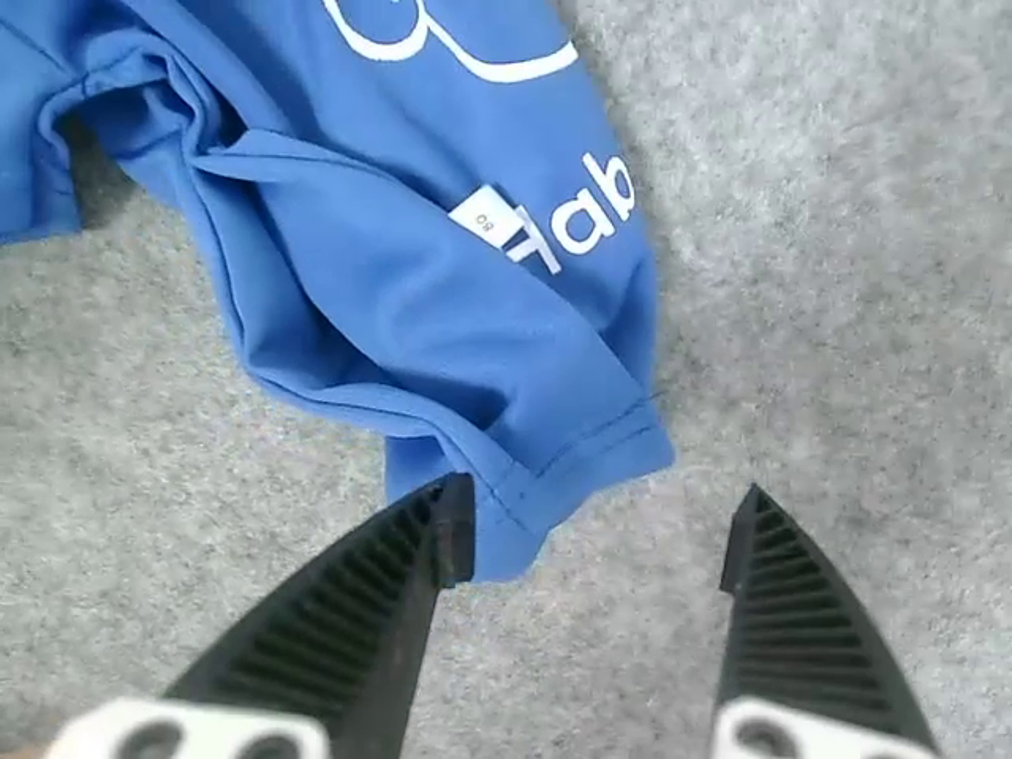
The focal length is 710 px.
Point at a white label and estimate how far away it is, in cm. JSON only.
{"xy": [483, 214], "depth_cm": 18.8}
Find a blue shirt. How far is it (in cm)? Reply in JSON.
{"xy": [318, 133], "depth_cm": 18.4}
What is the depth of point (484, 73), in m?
0.18
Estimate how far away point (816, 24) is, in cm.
18.5
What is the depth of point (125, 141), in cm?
18.3
